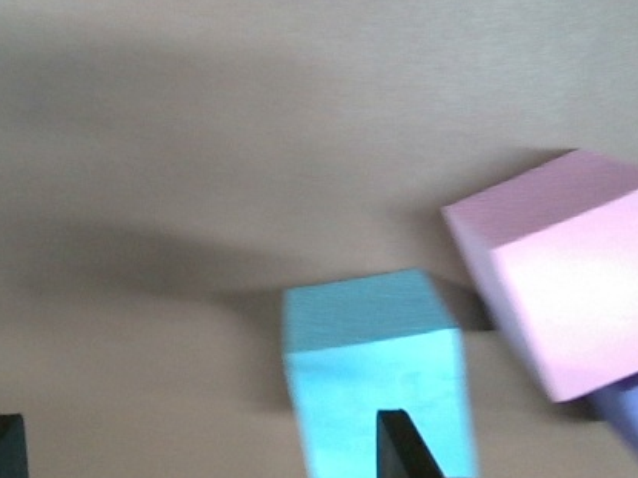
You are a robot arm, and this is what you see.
A person stands across from the camera looking straight at it. To that person, is the blue block at (369,341) on the right or left side of the lilac-pink block at (581,249)?
a. right b. left
a
If I put my fingers on the right side of the blue block at (369,341), from the camera's view, are they between the blue block at (369,341) and the lilac-pink block at (581,249)?
a. yes b. no
a
